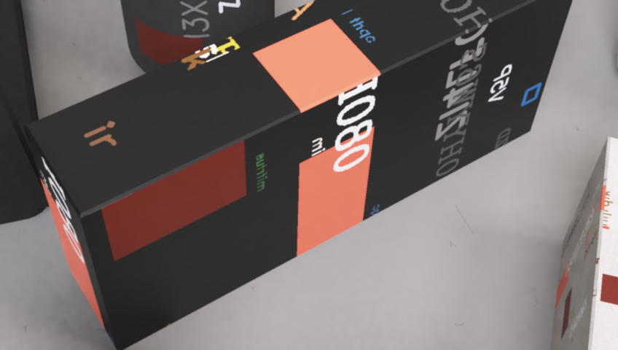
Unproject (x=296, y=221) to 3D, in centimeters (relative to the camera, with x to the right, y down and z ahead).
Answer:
(-0.4, 1.6, 33.6)

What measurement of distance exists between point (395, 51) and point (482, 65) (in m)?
0.042

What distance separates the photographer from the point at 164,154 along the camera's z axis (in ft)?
0.917

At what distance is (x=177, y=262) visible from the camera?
311 millimetres

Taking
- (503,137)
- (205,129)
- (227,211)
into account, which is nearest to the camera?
(205,129)

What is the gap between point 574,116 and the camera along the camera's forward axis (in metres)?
0.400

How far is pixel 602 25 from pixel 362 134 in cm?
16.7

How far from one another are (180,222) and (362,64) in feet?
0.243

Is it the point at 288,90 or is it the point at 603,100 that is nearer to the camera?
the point at 288,90

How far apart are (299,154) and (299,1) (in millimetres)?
148

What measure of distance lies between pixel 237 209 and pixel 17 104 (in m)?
0.122

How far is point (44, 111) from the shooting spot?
395 mm

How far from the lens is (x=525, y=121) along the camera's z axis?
0.385 m

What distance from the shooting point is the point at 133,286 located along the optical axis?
306 mm

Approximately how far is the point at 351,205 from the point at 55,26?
0.163 metres

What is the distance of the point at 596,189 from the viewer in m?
0.312

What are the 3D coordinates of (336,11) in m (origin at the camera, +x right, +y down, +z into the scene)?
(0.009, -0.053, 0.316)

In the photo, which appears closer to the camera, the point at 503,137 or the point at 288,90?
the point at 288,90

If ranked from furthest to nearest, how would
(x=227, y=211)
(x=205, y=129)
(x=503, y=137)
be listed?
(x=503, y=137) > (x=227, y=211) > (x=205, y=129)

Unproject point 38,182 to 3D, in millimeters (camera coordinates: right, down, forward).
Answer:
(-92, 3, 332)

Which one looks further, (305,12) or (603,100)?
(603,100)

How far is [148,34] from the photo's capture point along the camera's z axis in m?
0.379

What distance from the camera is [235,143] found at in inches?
11.16
